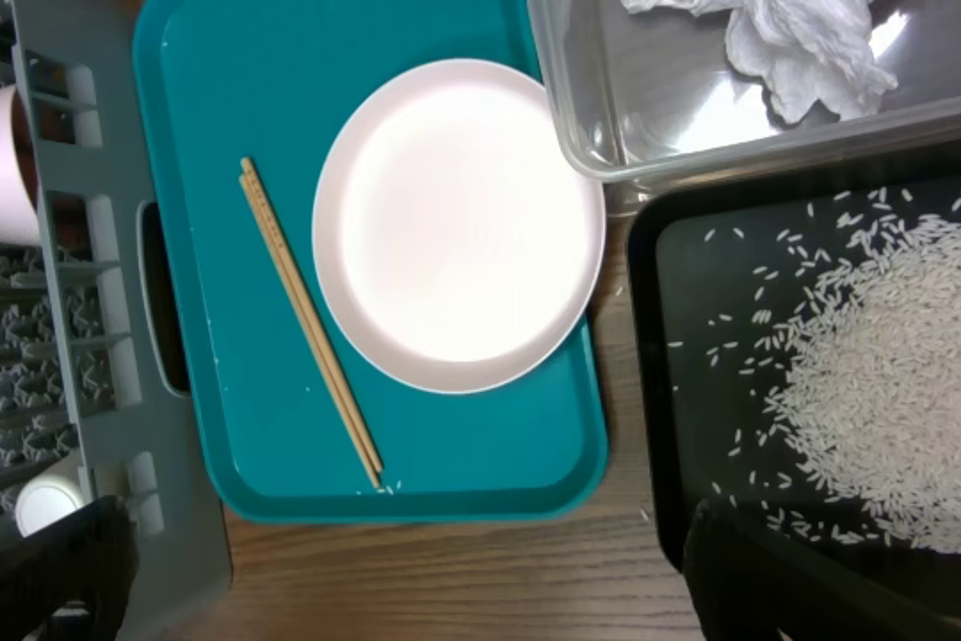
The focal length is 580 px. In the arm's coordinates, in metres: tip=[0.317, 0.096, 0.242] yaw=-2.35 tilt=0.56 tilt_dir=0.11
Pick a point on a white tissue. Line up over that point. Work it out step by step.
White tissue: at (805, 45)
Where the gripper would land: (608, 347)
Error right in the image ~ 0.076 m
Error up in the image ~ 0.130 m
Image right, in the arm's axes = (cos(yaw), sin(yaw)) = (cos(-2.35), sin(-2.35)) = (-0.703, -0.711)
Image up, in the arm's axes = (-sin(yaw), cos(yaw)) = (0.711, -0.703)
Move = error right * image right + error up * image up = 0.076 * (-0.703, -0.711) + 0.130 * (0.711, -0.703) = (0.039, -0.145) m
Goal = tip + move = (0.317, 0.096) + (0.039, -0.145) = (0.356, -0.049) m
Distance to move = sqrt(0.039**2 + (-0.145)**2) = 0.150 m
Lined up before moving (within 0.02 m)? 0.150 >= 0.02, so no
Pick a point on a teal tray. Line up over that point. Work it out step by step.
Teal tray: at (219, 447)
Where the gripper would land: (608, 347)
Error right in the image ~ -0.283 m
Error up in the image ~ -0.099 m
Image right, in the arm's axes = (cos(yaw), sin(yaw)) = (cos(-2.35), sin(-2.35)) = (-0.703, -0.711)
Image up, in the arm's axes = (-sin(yaw), cos(yaw)) = (0.711, -0.703)
Move = error right * image right + error up * image up = -0.283 * (-0.703, -0.711) + (-0.099) * (0.711, -0.703) = (0.129, 0.271) m
Goal = tip + move = (0.317, 0.096) + (0.129, 0.271) = (0.446, 0.367) m
Distance to move = sqrt(0.129**2 + 0.271**2) = 0.300 m
Lined up before moving (within 0.02 m)? 0.300 >= 0.02, so no
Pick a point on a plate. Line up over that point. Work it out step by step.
Plate: at (458, 221)
Where the gripper would land: (608, 347)
Error right in the image ~ -0.089 m
Error up in the image ~ 0.070 m
Image right, in the arm's axes = (cos(yaw), sin(yaw)) = (cos(-2.35), sin(-2.35)) = (-0.703, -0.711)
Image up, in the arm's axes = (-sin(yaw), cos(yaw)) = (0.711, -0.703)
Move = error right * image right + error up * image up = -0.089 * (-0.703, -0.711) + 0.070 * (0.711, -0.703) = (0.112, 0.014) m
Goal = tip + move = (0.317, 0.096) + (0.112, 0.014) = (0.429, 0.110) m
Distance to move = sqrt(0.112**2 + 0.014**2) = 0.113 m
Lined up before moving (within 0.02 m)? 0.113 >= 0.02, so no
